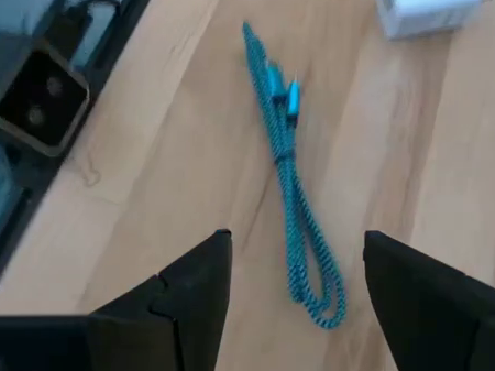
Question: Shift the hand to face the small white plug-in charger block: how much over and up or down in centimeters?
Answer: 7.3 cm to the right, 7.6 cm up.

Question: What is the forward (approach-axis) distance from the jaw tips to the small white plug-in charger block in centimeters?
Answer: 10.8 cm.

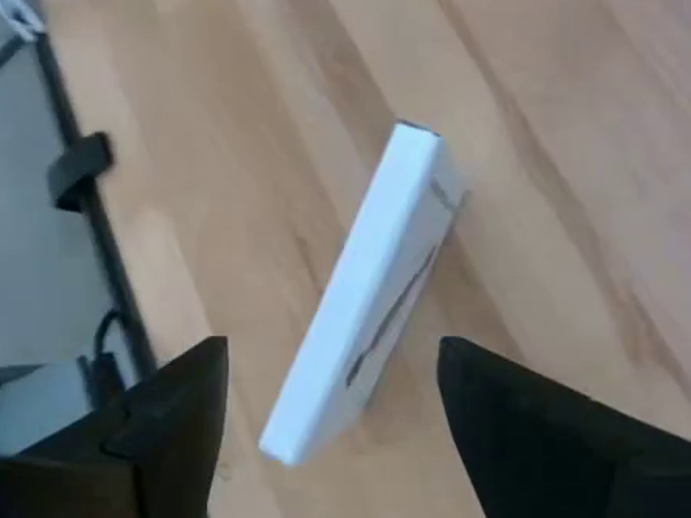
Question: Shift the hand to face the white block at [411, 204]: how much over and up or down in centimeters?
Answer: 2.8 cm to the right, 2.1 cm up.

Question: What is the forward (approach-axis) distance from the jaw tips to the white block at [411, 204] in centimeters?
Answer: 5.5 cm.

